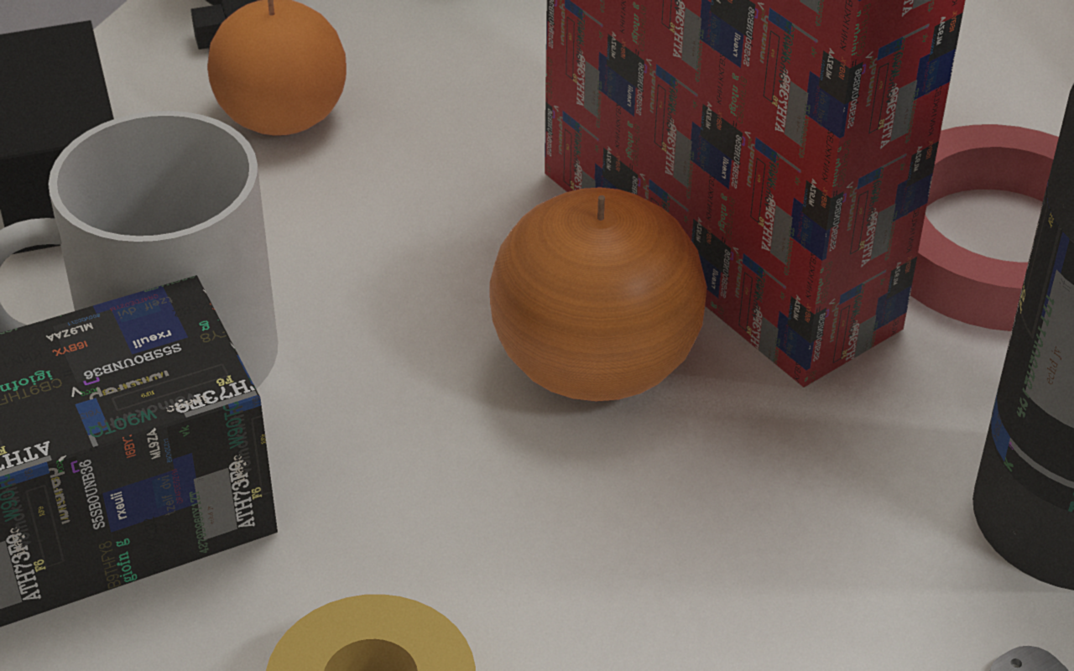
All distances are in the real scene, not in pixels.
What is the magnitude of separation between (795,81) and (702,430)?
0.15m

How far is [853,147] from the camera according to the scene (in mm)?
706

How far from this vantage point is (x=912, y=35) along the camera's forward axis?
0.69 metres

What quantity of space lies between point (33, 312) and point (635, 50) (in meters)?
0.27

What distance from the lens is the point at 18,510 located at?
2.174 ft

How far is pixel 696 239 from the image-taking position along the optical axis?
2.632ft

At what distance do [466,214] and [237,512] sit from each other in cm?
20.6

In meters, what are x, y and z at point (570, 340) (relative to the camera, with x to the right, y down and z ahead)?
(0.012, 0.002, 0.730)

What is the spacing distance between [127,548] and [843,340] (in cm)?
29.0

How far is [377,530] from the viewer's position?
73.0 cm

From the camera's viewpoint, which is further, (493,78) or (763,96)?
(493,78)

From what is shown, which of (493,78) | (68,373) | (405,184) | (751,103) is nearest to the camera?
(68,373)

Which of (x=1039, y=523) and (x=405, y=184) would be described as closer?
(x=1039, y=523)

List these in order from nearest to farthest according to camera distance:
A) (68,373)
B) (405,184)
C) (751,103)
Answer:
(68,373) → (751,103) → (405,184)

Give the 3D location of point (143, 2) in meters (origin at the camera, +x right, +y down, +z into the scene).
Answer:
(-0.195, -0.166, 0.977)

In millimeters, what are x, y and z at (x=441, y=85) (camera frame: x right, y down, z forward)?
(-45, -118, 929)

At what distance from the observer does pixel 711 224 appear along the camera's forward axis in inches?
31.02

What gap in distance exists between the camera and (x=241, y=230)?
2.390ft

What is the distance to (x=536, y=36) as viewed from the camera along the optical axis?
95.8 centimetres

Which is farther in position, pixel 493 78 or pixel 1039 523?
pixel 493 78

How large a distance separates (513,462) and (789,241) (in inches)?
5.33

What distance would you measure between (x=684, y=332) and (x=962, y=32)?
305 millimetres

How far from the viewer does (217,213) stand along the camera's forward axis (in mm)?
789
